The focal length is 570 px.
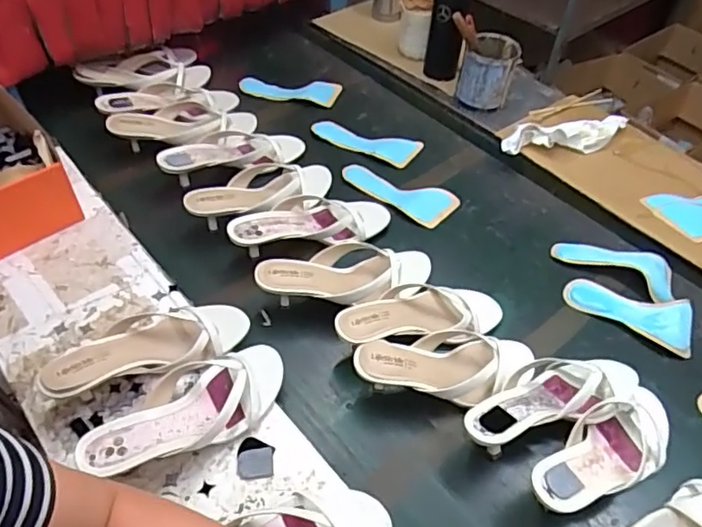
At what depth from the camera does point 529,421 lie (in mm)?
643

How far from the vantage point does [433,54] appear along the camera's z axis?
1235mm

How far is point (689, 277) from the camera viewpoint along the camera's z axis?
2.892ft

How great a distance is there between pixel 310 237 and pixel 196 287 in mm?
178

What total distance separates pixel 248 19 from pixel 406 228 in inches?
26.48

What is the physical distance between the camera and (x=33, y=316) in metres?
0.737

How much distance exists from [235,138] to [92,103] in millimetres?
263

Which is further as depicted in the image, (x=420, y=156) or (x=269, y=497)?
(x=420, y=156)

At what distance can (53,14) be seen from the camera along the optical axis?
88.2 centimetres

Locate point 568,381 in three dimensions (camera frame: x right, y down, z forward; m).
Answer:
(0.281, 0.152, 0.729)

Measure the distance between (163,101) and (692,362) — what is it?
97.0 centimetres

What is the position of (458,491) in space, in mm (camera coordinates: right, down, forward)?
(124, 261, 648)

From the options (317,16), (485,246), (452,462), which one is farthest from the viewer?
(317,16)

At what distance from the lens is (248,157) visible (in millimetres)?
957

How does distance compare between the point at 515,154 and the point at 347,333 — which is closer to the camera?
the point at 347,333

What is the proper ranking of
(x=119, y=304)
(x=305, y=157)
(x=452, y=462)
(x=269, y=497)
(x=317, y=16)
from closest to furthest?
(x=269, y=497) < (x=452, y=462) < (x=119, y=304) < (x=305, y=157) < (x=317, y=16)

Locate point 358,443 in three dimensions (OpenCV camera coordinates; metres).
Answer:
(0.009, 0.216, 0.677)

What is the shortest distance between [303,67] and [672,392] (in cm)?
98.1

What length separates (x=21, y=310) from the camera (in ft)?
2.441

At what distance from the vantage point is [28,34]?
0.895 meters

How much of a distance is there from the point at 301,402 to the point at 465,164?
556 mm

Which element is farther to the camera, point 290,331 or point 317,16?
point 317,16

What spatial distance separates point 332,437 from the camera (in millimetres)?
666
